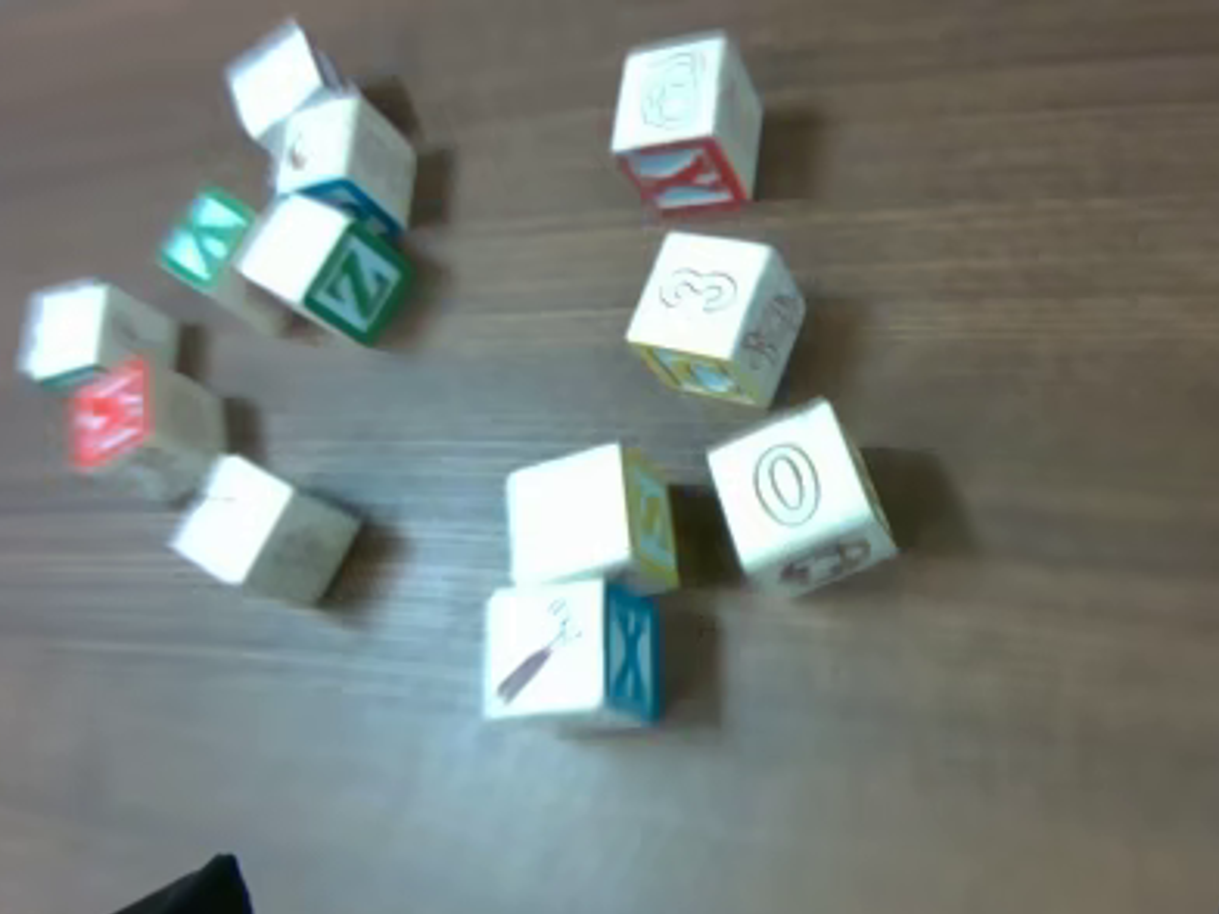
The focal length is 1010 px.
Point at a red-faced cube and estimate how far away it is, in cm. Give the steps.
Position in the image: (150, 433)
Endpoints: (125, 485), (165, 371)
Size in pixels = √((165 − 125)² + (485 − 371)²) = 121 px
Physical size ≈ 3.9 cm
Distance = focal length × physical size ÷ size in pixels = 1010 × 3.9 ÷ 121 = 32.6 cm
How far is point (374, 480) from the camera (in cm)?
30.3
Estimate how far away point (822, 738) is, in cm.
23.2
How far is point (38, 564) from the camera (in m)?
0.35
